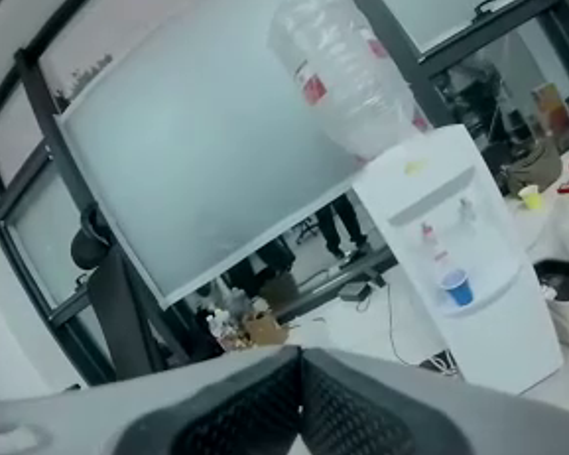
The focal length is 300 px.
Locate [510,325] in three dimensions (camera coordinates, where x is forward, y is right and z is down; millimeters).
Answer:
(686, 617, 281)

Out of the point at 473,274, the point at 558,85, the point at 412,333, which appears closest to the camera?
the point at 473,274

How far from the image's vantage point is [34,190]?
1652mm

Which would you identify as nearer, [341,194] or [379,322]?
[379,322]

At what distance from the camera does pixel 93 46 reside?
138.4cm

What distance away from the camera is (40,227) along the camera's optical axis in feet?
5.608

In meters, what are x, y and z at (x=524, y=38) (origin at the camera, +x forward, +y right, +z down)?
(1.120, 1.264, -0.974)

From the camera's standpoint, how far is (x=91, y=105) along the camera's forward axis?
4.782 ft

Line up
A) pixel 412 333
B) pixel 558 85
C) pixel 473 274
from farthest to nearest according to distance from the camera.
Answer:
pixel 558 85 > pixel 412 333 > pixel 473 274

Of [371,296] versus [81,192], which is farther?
[81,192]

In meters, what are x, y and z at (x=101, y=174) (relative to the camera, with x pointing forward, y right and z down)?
(1.536, -1.043, -0.289)

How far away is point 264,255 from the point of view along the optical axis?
5.376ft

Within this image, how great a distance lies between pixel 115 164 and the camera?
1506mm

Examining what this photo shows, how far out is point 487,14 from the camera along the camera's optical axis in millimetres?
1002

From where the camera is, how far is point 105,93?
1.427 m

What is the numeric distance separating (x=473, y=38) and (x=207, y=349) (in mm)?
1967

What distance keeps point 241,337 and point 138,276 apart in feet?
2.152

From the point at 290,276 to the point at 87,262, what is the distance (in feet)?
3.285

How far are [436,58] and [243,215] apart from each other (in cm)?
114.3

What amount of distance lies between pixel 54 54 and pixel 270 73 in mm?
1459

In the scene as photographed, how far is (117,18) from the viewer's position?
1325 millimetres

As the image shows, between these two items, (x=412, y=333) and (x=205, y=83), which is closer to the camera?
(x=412, y=333)

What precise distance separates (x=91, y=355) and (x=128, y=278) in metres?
1.689
